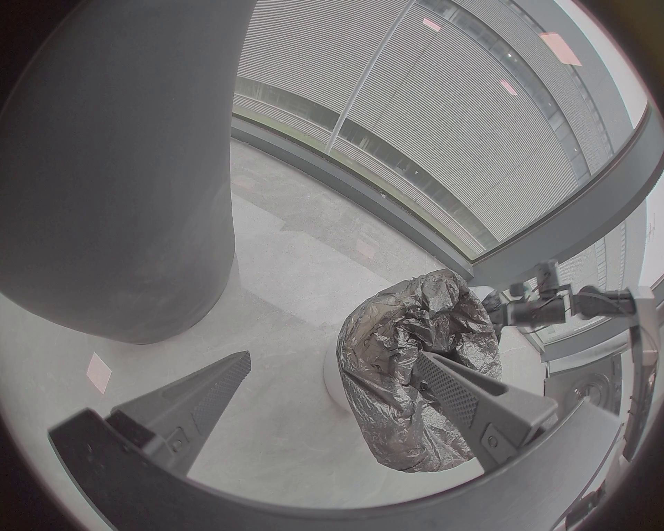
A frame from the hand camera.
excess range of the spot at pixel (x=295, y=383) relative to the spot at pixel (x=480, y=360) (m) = 0.093
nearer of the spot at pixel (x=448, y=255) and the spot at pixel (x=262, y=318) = spot at pixel (x=262, y=318)
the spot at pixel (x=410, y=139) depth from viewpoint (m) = 0.439
